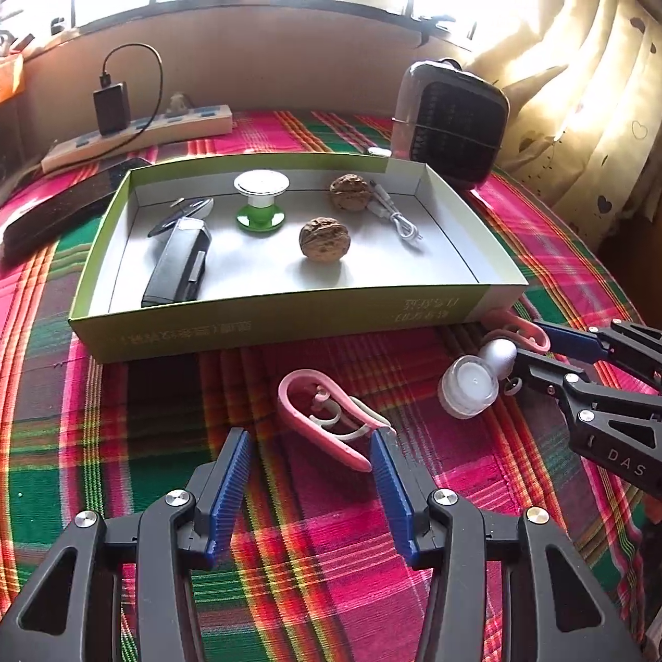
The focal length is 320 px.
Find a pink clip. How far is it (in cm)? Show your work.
Location: (331, 398)
Opposite edges: (313, 442), (347, 395)
Size in the image = sqrt((347 - 313)^2 + (442 - 395)^2) = 58 px
Real size ≈ 2.4 cm
Depth = focal length * real size / size in the image = 320 * 2.4 / 58 = 13.2 cm
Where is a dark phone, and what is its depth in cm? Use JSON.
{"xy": [88, 198], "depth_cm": 20.4}
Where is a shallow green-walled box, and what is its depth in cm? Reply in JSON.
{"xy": [455, 273], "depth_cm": 20.4}
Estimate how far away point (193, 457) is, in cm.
12.2
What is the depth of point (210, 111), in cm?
30.9
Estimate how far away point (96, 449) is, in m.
0.116
